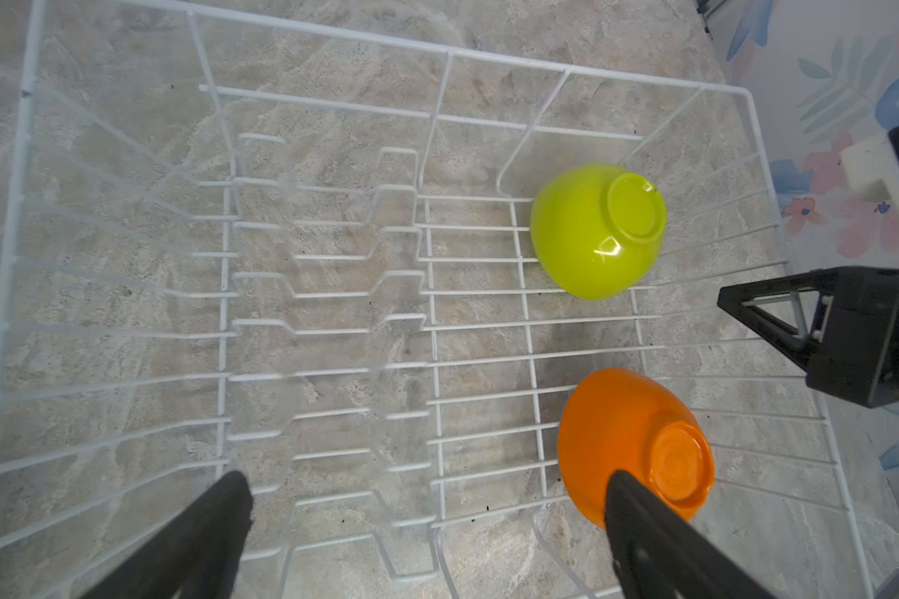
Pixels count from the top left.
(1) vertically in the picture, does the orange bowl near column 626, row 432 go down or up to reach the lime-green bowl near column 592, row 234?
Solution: Up.
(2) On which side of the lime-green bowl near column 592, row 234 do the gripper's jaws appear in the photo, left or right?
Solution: Left.
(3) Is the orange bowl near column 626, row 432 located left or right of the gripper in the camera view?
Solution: Right.
